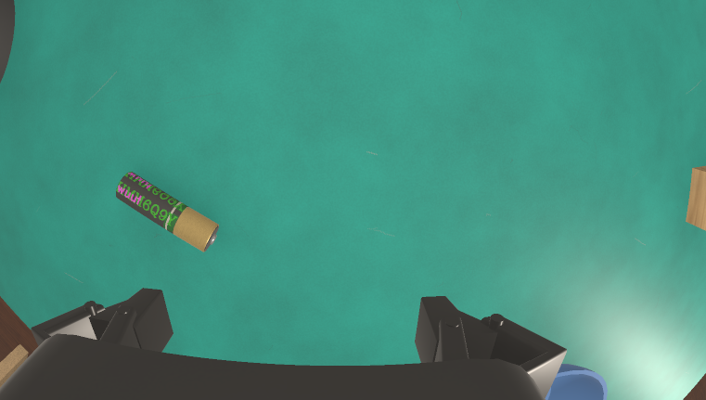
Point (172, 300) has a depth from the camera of 0.161 m.
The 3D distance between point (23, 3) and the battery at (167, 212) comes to 0.162 m.
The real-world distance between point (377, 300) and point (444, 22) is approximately 0.132 m.
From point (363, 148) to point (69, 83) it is 0.153 m.
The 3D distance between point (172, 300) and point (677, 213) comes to 0.319 m.
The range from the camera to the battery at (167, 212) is 0.135 m.
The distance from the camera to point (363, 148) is 0.146 m.
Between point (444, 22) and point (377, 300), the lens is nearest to point (444, 22).
